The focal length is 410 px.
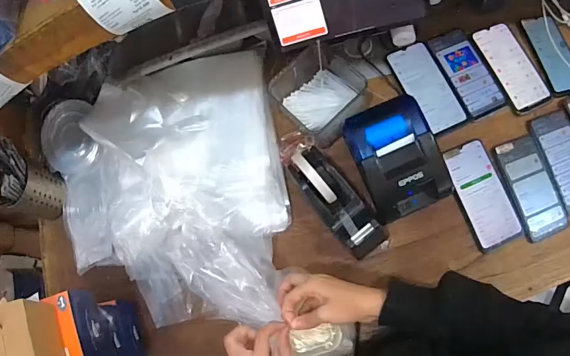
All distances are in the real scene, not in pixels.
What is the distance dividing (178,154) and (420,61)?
0.420 metres

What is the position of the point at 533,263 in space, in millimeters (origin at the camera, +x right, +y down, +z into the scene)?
(360, 128, 509)

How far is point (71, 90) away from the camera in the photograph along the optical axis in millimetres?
701

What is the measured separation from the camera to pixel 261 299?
18.53 inches

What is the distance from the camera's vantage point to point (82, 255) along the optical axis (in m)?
0.683

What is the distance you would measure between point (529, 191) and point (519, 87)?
176mm

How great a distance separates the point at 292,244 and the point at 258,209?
0.074 m

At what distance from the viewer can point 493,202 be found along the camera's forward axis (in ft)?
1.794

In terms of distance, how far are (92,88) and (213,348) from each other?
1.662ft

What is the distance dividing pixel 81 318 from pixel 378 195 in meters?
0.469

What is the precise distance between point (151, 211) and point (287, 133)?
250mm

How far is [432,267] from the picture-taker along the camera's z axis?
1.763 feet

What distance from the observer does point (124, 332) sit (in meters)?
0.580

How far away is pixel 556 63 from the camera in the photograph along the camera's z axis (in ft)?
1.853

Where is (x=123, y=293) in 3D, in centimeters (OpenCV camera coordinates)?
(-28.6, 19.5, 64.9)

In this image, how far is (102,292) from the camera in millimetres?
661

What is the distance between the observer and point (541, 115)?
1.831 feet

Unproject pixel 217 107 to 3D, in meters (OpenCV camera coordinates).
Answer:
(-0.110, -0.110, 0.641)
